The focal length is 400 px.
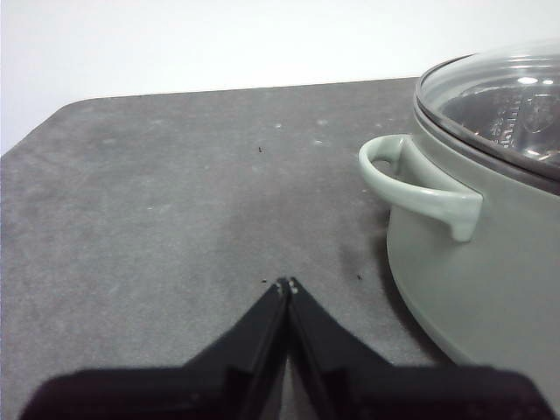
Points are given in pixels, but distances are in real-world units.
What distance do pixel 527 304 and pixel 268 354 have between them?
0.14 metres

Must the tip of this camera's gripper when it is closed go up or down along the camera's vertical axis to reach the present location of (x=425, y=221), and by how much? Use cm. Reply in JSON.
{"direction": "up", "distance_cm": 2.1}

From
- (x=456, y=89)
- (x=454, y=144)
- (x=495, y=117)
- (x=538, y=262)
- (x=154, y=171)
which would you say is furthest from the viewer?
(x=154, y=171)

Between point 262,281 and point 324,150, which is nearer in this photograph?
point 262,281

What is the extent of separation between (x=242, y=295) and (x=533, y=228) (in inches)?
7.68

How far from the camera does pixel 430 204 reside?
0.18 meters

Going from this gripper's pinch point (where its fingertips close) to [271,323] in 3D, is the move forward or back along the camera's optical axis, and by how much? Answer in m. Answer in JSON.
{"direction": "back", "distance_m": 0.036}

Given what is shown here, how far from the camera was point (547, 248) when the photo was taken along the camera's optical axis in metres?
0.16

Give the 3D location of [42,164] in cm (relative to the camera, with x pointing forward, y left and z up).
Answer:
(50.2, 30.7, 5.8)

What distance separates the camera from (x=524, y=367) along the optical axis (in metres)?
0.18

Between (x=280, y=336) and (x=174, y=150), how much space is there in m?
0.45

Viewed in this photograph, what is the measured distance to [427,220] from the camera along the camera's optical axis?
0.703 ft

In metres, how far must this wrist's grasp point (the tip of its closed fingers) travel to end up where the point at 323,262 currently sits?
0.19

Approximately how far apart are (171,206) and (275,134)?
0.21 m

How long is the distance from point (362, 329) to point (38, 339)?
21.7 cm

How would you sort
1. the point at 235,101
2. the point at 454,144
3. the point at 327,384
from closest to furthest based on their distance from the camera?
the point at 327,384, the point at 454,144, the point at 235,101

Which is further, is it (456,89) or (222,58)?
(222,58)

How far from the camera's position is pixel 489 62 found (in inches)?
10.97

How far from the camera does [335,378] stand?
62 millimetres

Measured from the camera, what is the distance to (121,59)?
70.1 cm

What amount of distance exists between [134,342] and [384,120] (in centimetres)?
44.6

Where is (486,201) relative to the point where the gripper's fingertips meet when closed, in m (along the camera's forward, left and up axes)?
(0.041, -0.087, 0.031)

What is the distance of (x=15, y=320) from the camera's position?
0.928 ft

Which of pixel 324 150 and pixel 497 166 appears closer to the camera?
pixel 497 166

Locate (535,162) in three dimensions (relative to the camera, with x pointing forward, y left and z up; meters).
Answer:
(0.154, -0.096, 0.019)

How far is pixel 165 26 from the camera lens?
2.216ft

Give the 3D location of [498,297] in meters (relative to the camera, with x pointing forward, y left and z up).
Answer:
(0.184, -0.098, -0.040)
